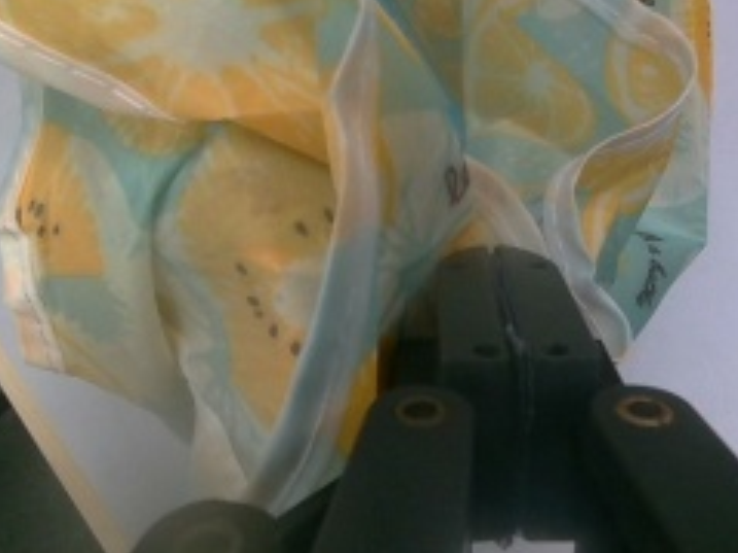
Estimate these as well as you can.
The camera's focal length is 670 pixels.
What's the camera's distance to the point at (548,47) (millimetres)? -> 138 millimetres
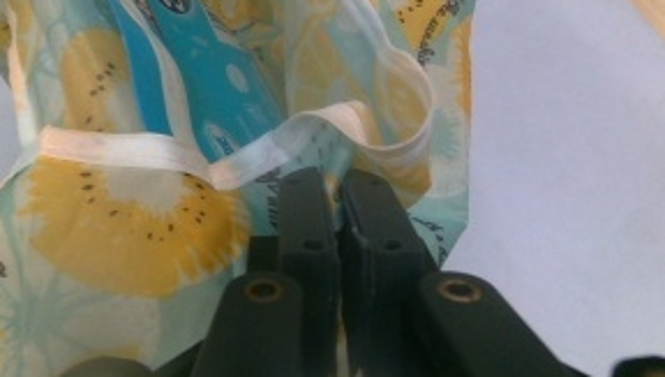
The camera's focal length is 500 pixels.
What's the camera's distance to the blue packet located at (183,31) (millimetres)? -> 163 millimetres
